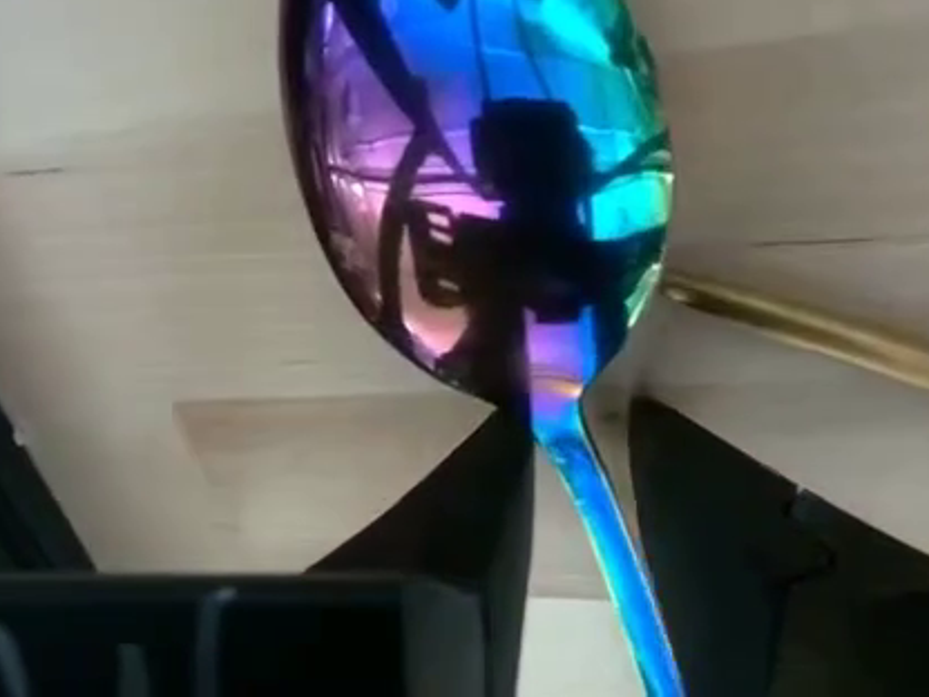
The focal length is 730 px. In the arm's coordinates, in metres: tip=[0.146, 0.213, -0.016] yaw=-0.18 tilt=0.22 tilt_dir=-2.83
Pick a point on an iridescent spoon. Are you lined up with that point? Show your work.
Iridescent spoon: pixel (474, 139)
Going straight down, the gripper lands at: (596, 422)
Offset right in the image: about -0.014 m
Offset up in the image: about 0.045 m
Image right, in the arm's axes = (cos(yaw), sin(yaw)) = (cos(-0.18), sin(-0.18)) = (0.984, -0.179)
Image up, in the arm's axes = (-sin(yaw), cos(yaw)) = (0.179, 0.984)
Move = offset right * image right + offset up * image up = -0.014 * (0.984, -0.179) + 0.045 * (0.179, 0.984) = (-0.006, 0.047) m
Goal = tip + move = (0.146, 0.213) + (-0.006, 0.047) = (0.140, 0.260) m
Length of the move = sqrt((-0.006)^2 + 0.047^2) = 0.047 m
Lined up (within 0.02 m)? 0.047 >= 0.02, so no
